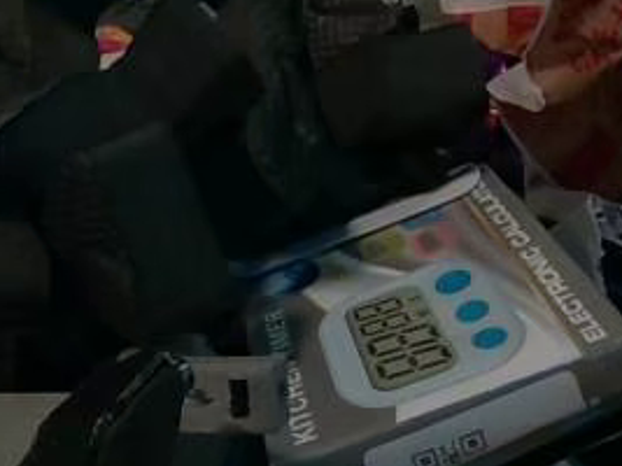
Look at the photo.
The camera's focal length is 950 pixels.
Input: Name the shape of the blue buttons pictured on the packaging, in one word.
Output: Oval
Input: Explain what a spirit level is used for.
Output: A spirit level is used to check whether a surface is perfectly horizontal or vertical.
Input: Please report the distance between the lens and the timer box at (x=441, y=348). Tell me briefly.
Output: About 17.6 cm from the camera.
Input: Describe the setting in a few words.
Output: A dim, cluttered space
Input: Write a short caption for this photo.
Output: Boxed kitchen timer among dark items
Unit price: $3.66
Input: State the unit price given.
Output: $3.66
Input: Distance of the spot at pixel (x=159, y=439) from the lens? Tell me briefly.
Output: It's roughly 9.9 cm from the lens.
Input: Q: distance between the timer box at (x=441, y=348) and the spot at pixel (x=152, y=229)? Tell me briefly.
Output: approx 5.7 cm
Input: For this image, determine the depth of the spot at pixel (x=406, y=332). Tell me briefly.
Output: Roughly 18.2 cm from the viewpoint.
